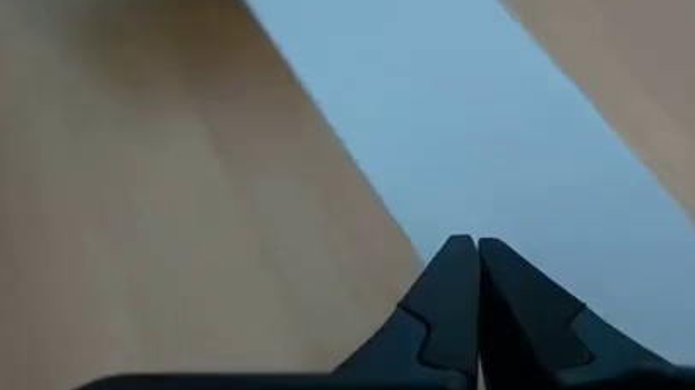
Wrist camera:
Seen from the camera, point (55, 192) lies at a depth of 0.203m.
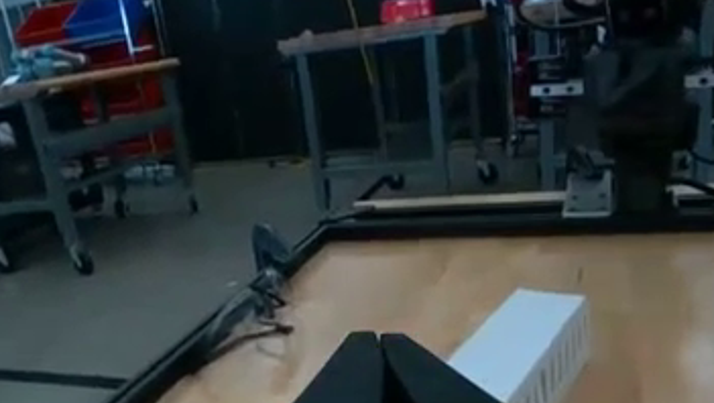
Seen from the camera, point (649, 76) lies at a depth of 0.530m.
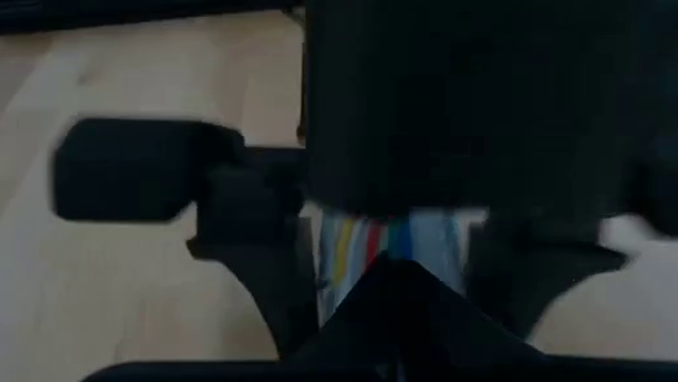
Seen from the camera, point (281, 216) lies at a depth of 0.118m.
